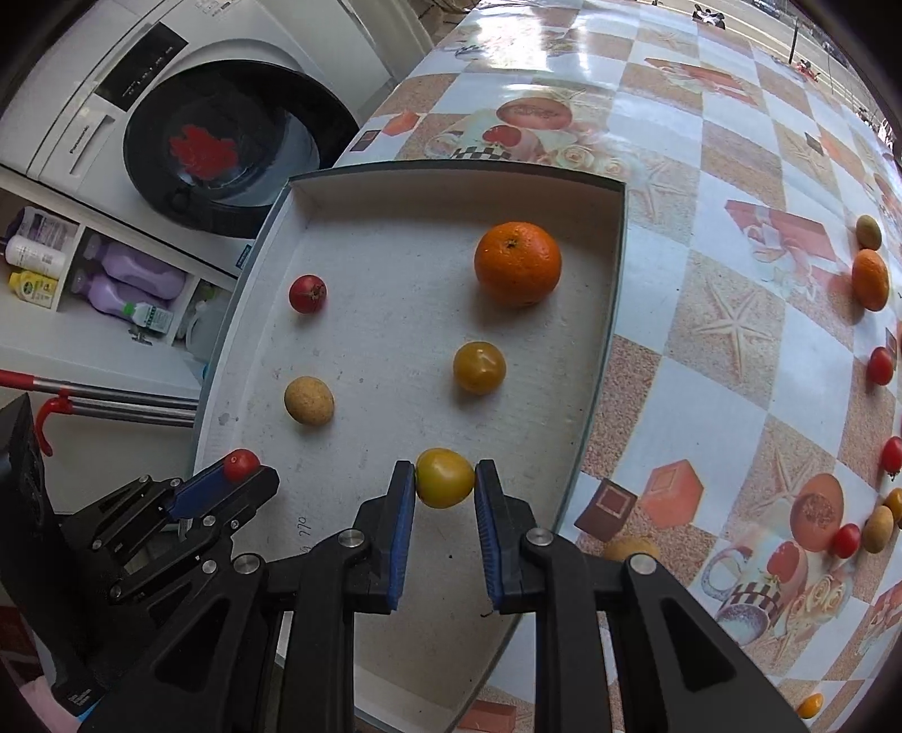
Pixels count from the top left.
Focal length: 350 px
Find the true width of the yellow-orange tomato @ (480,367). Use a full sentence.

A grasp on the yellow-orange tomato @ (480,367) requires a jaw opening of about 2.2 cm.

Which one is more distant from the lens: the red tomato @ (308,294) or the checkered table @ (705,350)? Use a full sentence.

In terms of distance to the camera, between the red tomato @ (308,294) and the checkered table @ (705,350) the larger belongs to the red tomato.

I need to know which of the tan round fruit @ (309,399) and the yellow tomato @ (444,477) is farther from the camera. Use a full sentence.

Of the tan round fruit @ (309,399) and the yellow tomato @ (444,477), the one farther from the camera is the tan round fruit.

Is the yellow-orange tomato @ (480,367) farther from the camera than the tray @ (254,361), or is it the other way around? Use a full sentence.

Of the yellow-orange tomato @ (480,367) and the tray @ (254,361), the camera is farther from the tray.

